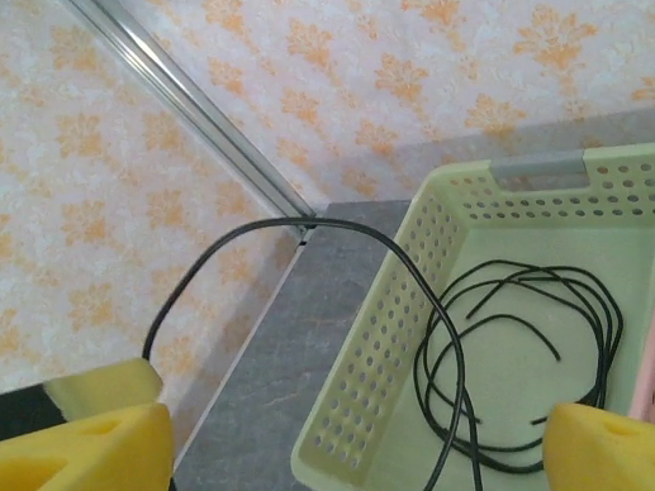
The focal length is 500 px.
1. Checking: how far is pixel (636, 442) from my camera right now?
about 7.1 cm
2. Give the depth of pixel (356, 171) relative to the camera.
about 60.8 cm
3. distance camera pixel (466, 117)
about 44.8 cm
4. Along the viewing direction, how far away is pixel (178, 309)?
about 64.4 cm
5. depth of pixel (275, 46)
about 49.4 cm
